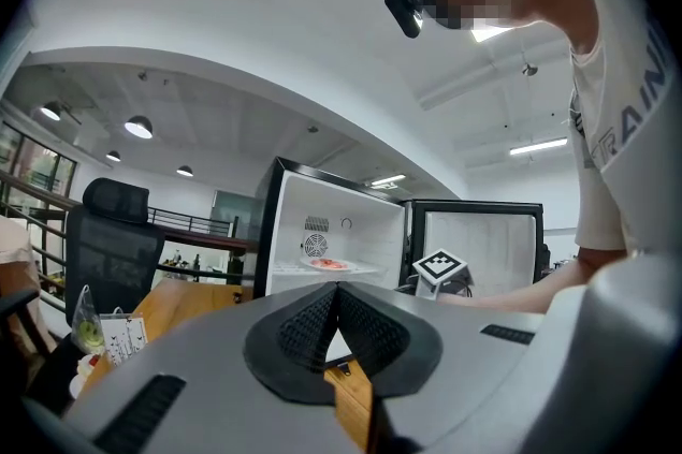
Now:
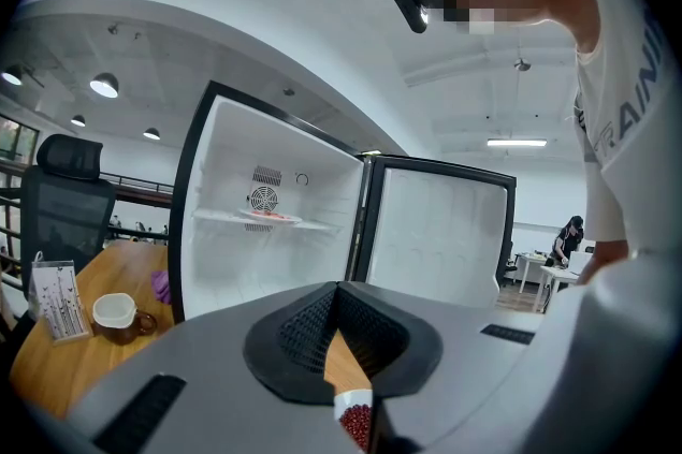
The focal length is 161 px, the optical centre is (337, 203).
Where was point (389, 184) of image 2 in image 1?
[430, 227]
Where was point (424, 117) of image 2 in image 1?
[444, 136]
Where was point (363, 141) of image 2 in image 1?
[386, 166]
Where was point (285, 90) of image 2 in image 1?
[308, 128]
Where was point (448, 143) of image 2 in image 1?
[471, 158]
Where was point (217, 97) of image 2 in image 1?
[285, 172]
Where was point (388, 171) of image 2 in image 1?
[428, 215]
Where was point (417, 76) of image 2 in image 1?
[431, 99]
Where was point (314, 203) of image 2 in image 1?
[359, 244]
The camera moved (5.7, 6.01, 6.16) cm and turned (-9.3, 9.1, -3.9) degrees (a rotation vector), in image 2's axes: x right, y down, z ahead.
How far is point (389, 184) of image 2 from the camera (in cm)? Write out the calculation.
Same point in image 1: (430, 227)
Lens distortion: too large to triangulate
Depth by eye: about 40.0 cm
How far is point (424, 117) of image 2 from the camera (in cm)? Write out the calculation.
Same point in image 1: (444, 136)
Lens distortion: too large to triangulate
Depth by eye: about 290.9 cm
